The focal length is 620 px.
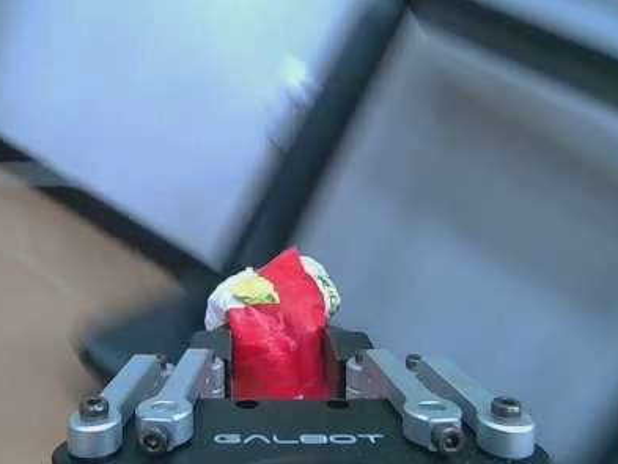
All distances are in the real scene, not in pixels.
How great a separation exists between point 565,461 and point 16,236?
948 mm

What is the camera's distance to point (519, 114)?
0.942 metres

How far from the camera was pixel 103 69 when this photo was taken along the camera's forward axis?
1104mm

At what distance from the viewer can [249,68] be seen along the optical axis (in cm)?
103.5

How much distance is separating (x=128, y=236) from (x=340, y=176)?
16.50 inches

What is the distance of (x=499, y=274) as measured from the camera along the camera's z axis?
987mm

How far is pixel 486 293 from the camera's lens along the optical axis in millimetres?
997

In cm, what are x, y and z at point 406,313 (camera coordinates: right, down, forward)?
(15.7, 13.3, 103.4)

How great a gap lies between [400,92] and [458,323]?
0.380 metres

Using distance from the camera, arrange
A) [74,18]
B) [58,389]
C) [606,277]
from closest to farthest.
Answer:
[58,389]
[606,277]
[74,18]

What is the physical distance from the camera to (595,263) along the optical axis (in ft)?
3.117

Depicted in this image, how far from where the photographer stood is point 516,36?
0.662 m

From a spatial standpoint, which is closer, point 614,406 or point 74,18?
point 614,406

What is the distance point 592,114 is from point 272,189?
1.620ft

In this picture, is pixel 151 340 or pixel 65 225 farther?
pixel 65 225

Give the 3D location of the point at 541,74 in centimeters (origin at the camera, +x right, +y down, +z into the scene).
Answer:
(29.4, -20.1, 80.3)

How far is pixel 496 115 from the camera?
951 millimetres

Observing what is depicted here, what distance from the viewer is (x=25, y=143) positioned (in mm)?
1170

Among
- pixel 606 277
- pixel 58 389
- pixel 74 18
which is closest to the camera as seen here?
pixel 58 389

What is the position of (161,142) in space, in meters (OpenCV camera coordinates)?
(-0.271, -0.164, 1.097)

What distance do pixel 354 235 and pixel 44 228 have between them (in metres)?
0.546

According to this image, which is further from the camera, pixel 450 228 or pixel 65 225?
pixel 65 225

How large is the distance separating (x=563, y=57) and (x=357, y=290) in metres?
0.517
